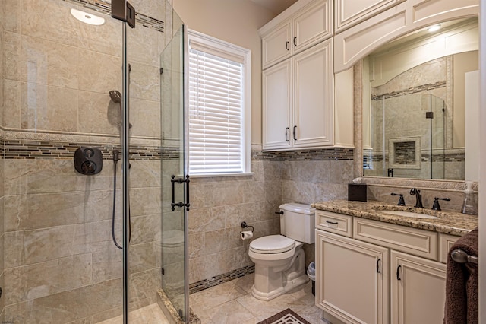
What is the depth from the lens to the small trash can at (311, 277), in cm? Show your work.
Opposite edges: (314, 261), (314, 296)
Real span across the line of sight: about 33.1 cm
Apparent span = 296 - 261 = 35 px
Focal length: about 240 px
Depth = focal length * real span / apparent span = 240 * 33.1 / 35 = 227.0 cm
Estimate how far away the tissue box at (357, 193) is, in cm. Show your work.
Opposite edges: (347, 192), (367, 192)
Real span across the line of sight: about 16.9 cm
Apparent span = 367 - 347 = 20 px
Depth = focal length * real span / apparent span = 240 * 16.9 / 20 = 202.8 cm
